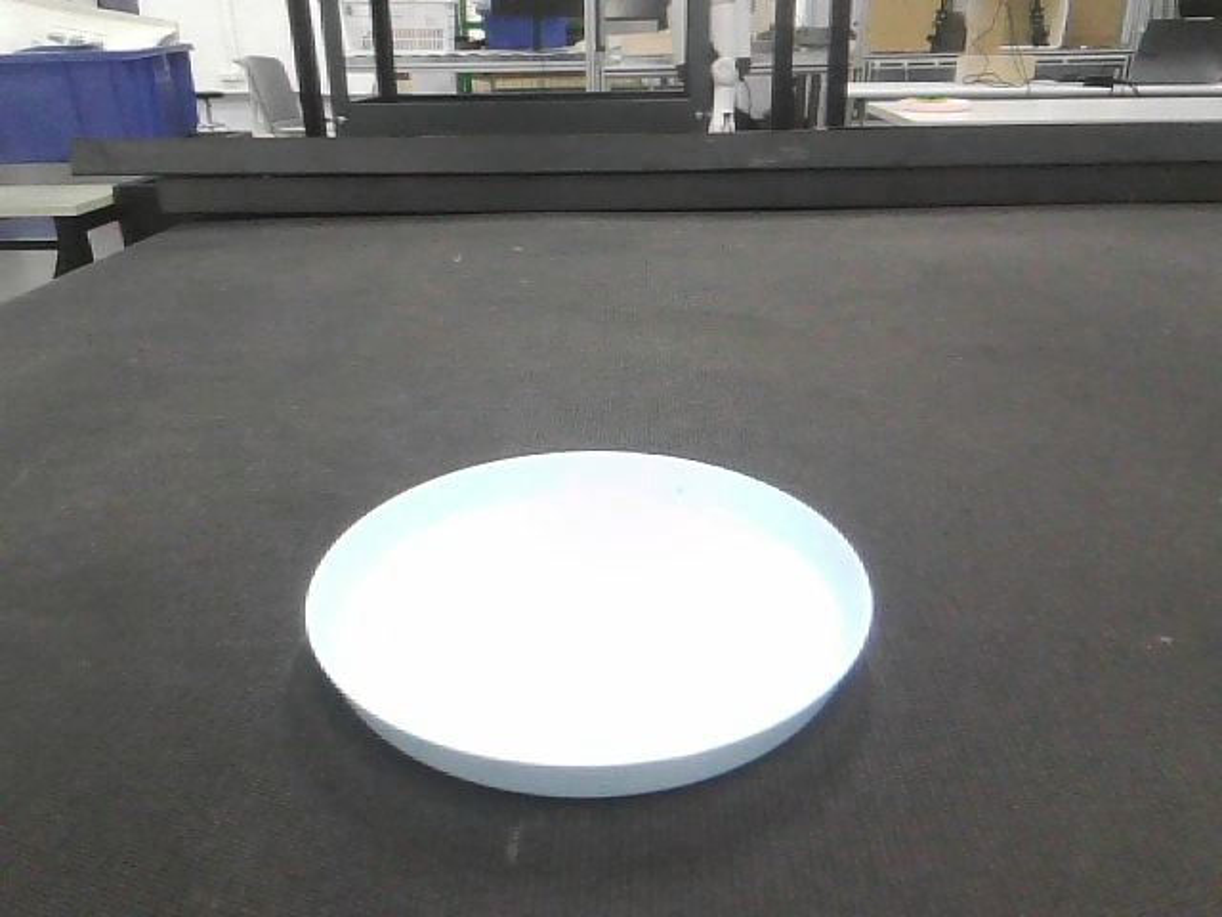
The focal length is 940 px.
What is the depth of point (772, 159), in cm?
97.6
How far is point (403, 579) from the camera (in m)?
0.34
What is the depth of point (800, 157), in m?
0.98
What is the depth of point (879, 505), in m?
0.40
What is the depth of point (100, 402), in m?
0.53
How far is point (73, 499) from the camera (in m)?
0.42
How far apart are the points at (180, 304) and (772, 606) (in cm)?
59.5
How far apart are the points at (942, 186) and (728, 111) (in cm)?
227.5
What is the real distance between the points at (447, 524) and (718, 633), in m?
0.12
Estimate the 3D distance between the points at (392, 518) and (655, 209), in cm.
72.4
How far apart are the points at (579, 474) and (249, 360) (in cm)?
29.9
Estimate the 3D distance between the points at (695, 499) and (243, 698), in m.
0.19
